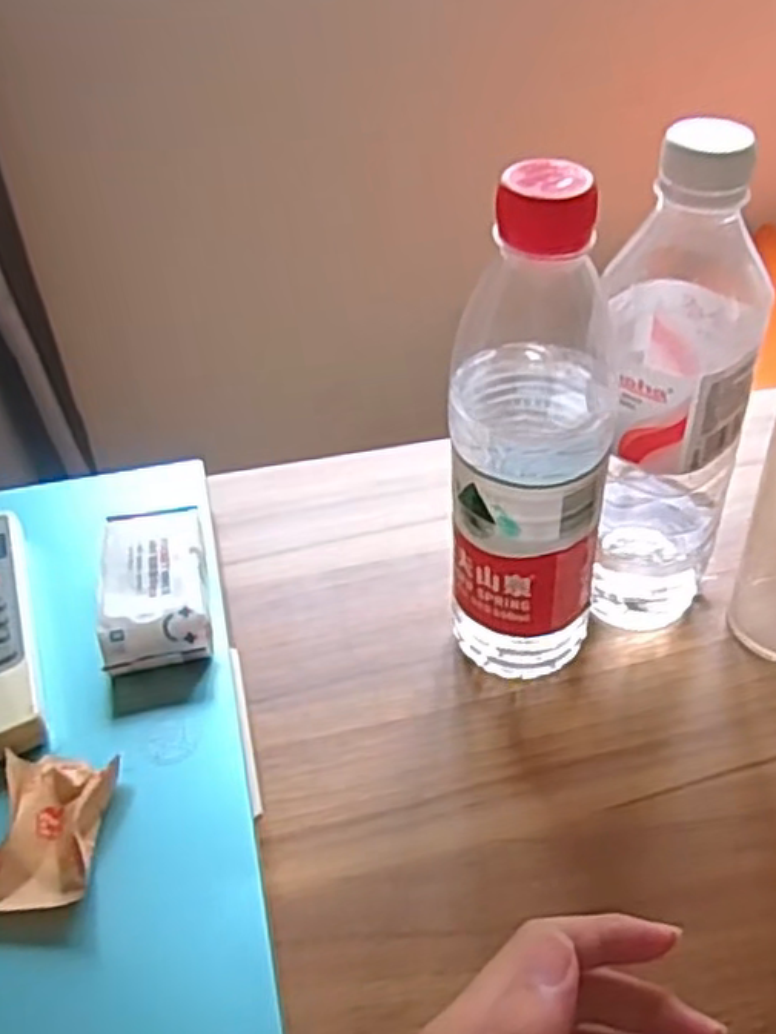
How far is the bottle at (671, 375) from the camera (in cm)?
39.7
